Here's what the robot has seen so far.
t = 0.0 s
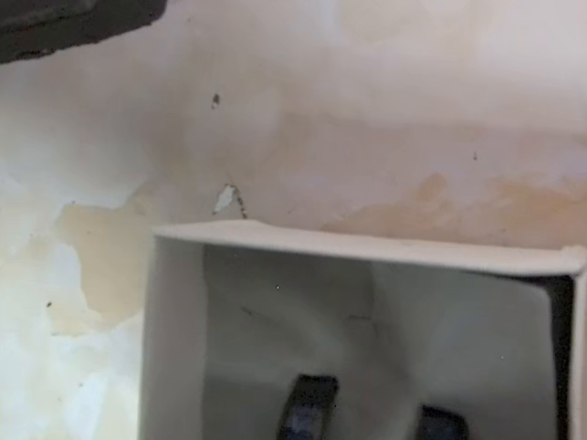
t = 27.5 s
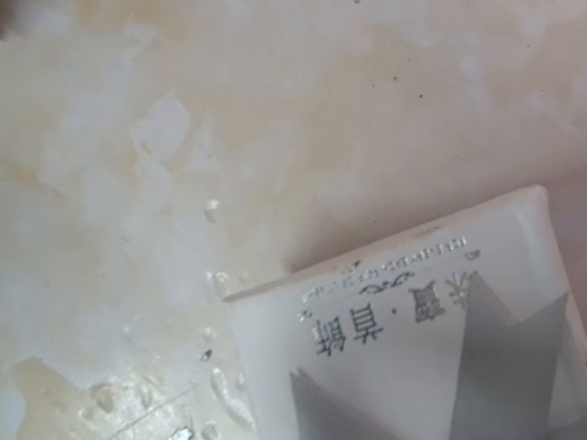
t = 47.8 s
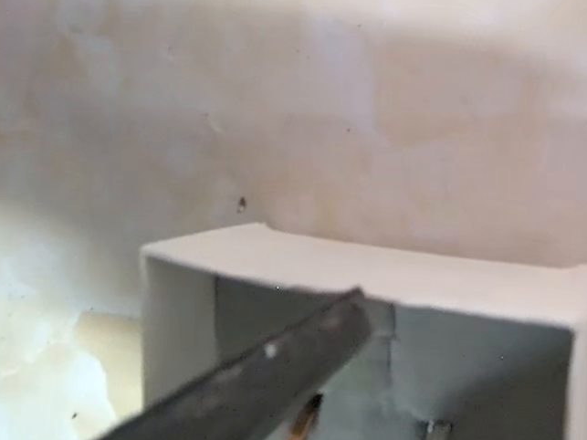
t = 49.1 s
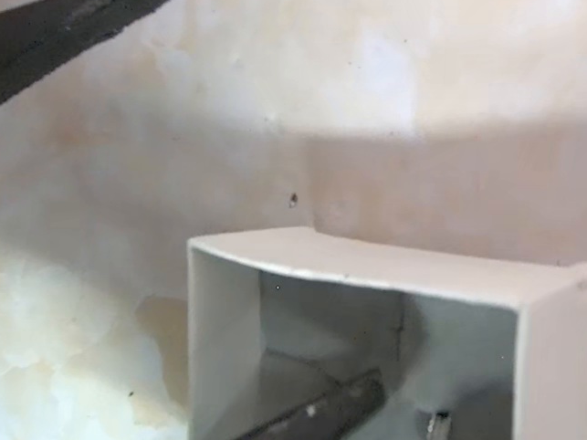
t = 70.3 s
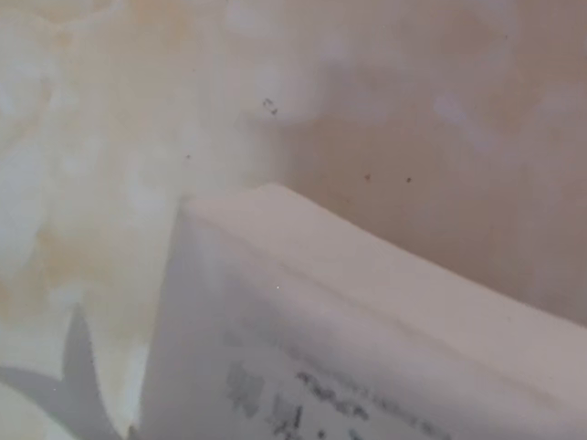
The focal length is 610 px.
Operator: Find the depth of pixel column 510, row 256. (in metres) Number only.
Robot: 0.115
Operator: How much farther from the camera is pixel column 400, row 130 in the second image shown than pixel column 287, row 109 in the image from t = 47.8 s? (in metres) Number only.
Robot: 0.036
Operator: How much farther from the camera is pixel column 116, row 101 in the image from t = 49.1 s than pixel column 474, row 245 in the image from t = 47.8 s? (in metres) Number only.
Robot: 0.065
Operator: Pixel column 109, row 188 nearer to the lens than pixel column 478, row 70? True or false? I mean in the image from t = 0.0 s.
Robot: False
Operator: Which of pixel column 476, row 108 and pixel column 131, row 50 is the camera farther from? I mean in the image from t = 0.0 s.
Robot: pixel column 131, row 50
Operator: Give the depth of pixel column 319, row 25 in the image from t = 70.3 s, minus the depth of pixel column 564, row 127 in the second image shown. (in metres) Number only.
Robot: -0.029
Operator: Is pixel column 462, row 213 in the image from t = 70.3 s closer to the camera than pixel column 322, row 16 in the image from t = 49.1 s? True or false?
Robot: True
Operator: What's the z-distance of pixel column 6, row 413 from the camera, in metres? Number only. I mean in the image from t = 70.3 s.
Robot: 0.168
